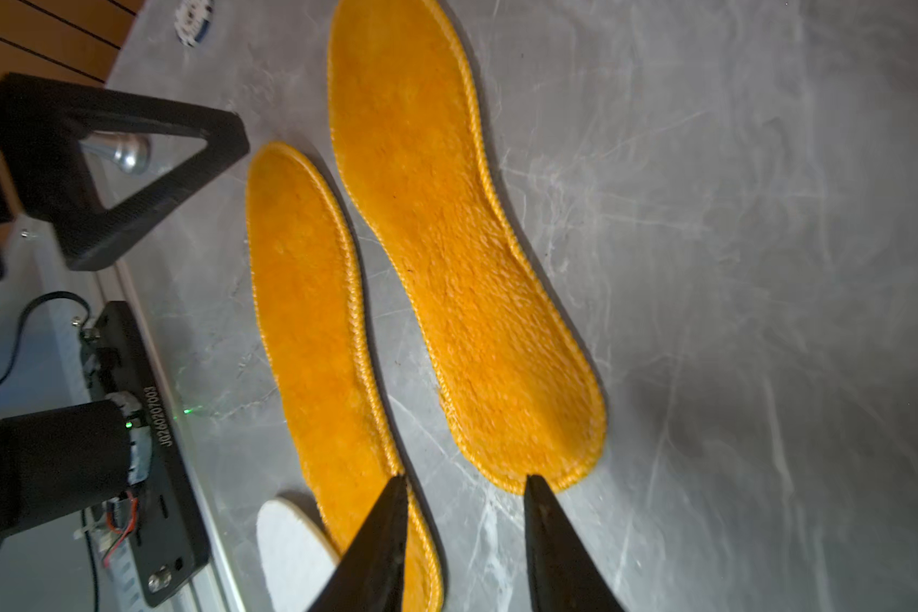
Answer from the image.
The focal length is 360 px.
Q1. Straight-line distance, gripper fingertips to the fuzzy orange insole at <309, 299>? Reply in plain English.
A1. From the fingertips, the distance to the fuzzy orange insole at <309, 299> comes to 134 mm.

